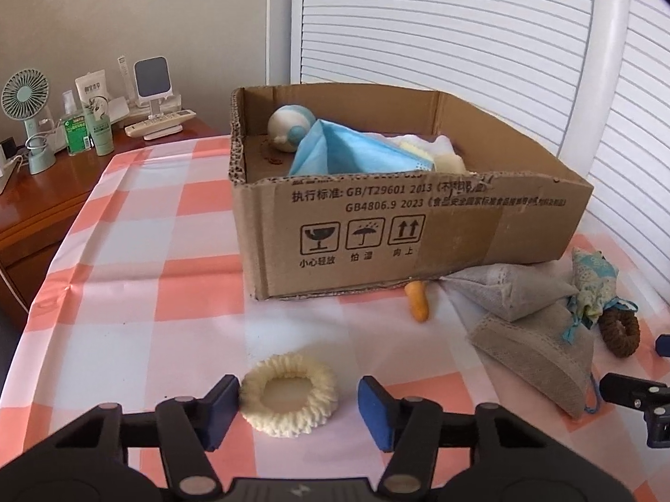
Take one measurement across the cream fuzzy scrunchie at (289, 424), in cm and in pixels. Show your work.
Real span ≈ 3.6 cm
Opposite edges: (282, 355), (293, 437)
Apparent span = √((293 - 282)² + (437 - 355)²) = 83 px
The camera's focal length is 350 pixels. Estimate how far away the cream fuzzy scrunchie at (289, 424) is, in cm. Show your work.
Depth = focal length · real span / apparent span = 350 · 3.6 / 83 = 15.2 cm
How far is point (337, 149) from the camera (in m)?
0.22
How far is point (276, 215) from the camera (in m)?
0.15
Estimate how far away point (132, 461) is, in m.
0.13
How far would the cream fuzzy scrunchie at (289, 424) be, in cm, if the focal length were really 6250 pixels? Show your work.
Depth = focal length · real span / apparent span = 6250 · 3.6 / 83 = 271.1 cm
